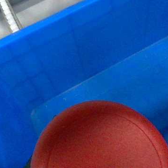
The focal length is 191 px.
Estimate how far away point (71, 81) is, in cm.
36.0
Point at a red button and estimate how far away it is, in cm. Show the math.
Pixel: (104, 148)
Edge pixels: (36, 144), (167, 144)
Size in the image = 167 − 36 = 131 px
True size ≈ 4.4 cm
Distance from the camera = focal length × true size ÷ size in the image = 191 × 4.4 ÷ 131 = 6.4 cm
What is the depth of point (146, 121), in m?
0.070
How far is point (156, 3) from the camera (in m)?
0.314
